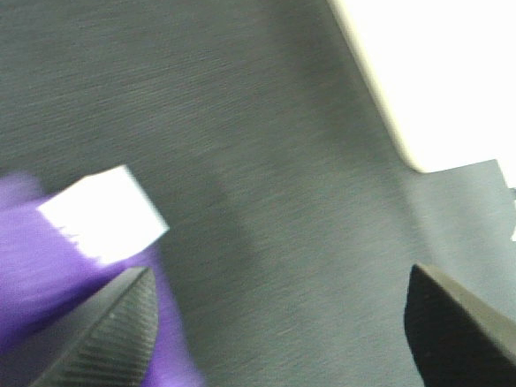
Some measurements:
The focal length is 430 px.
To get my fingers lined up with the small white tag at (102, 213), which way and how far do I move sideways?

Left: 5.6 cm.

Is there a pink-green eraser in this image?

No.

